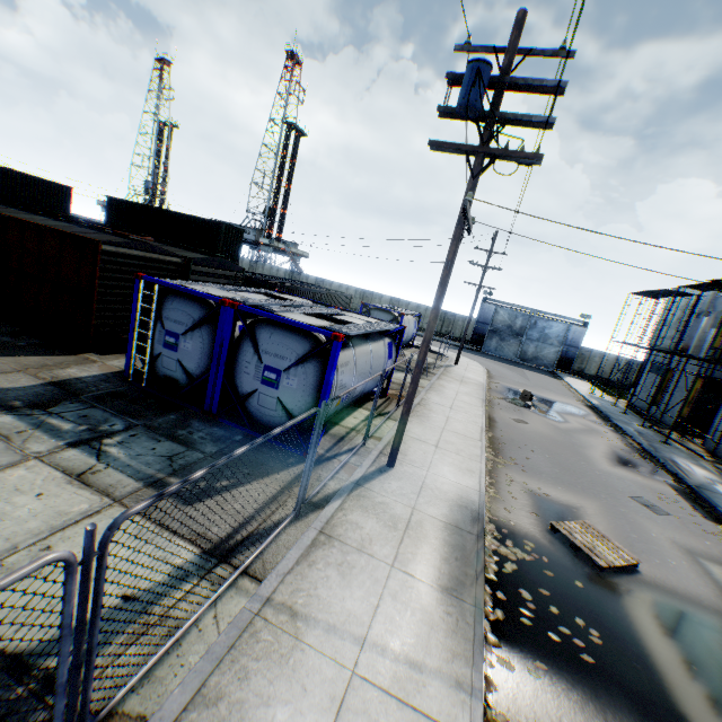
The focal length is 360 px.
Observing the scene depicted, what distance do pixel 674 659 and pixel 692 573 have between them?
11.7 ft

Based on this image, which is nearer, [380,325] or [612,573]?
[612,573]

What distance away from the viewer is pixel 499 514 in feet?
28.0

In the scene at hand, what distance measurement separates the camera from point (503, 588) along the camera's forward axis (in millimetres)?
6262

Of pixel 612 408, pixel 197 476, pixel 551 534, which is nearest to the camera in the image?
pixel 197 476

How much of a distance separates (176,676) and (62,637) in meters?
1.74

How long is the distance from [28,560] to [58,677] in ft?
8.87

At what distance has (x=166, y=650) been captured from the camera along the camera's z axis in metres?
3.72

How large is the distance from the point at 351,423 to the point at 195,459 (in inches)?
194

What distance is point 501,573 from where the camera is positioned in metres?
6.61

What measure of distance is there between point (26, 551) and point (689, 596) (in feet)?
37.8

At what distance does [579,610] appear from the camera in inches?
244

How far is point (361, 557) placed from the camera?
585 cm

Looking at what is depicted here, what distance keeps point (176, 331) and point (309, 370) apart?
12.6 feet

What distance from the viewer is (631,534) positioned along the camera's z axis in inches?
363

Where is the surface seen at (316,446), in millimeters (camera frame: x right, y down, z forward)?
(-767, 1465, 6211)

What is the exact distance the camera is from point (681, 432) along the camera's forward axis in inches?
845

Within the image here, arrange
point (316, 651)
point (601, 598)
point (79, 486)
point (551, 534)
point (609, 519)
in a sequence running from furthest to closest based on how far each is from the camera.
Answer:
point (609, 519) > point (551, 534) > point (601, 598) > point (79, 486) > point (316, 651)

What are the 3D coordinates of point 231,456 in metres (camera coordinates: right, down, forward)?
(-1.35, 1.00, 3.78)

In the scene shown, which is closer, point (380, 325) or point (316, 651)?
point (316, 651)

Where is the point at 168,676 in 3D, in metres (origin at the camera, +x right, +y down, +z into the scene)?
(-1.94, 3.18, 3.64)

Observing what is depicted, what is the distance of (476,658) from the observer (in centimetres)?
465

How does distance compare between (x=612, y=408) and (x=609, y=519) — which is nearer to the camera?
(x=609, y=519)
